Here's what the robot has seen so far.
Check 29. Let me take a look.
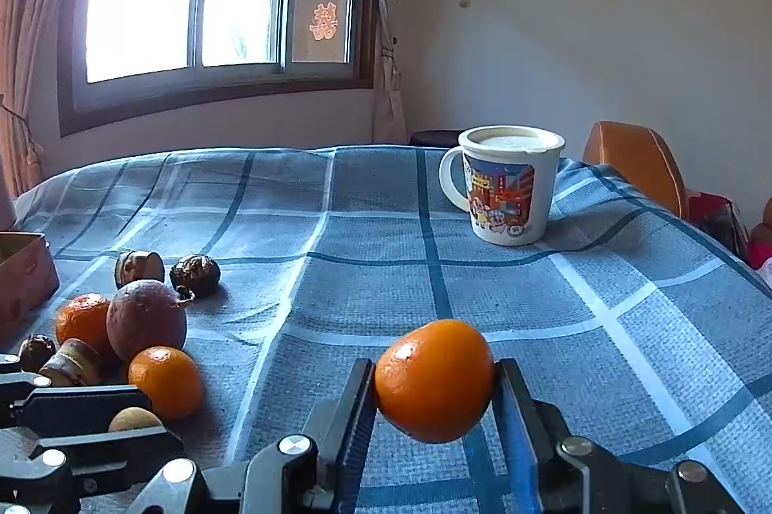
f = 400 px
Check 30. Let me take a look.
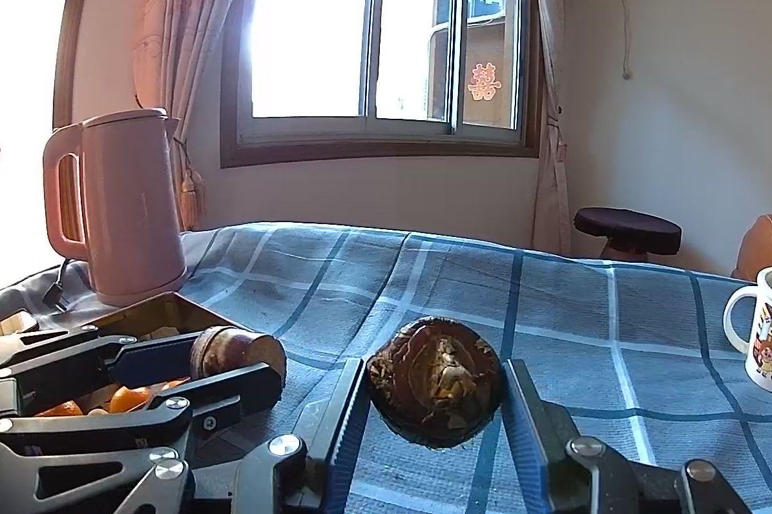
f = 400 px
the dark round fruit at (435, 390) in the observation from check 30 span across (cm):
3.7
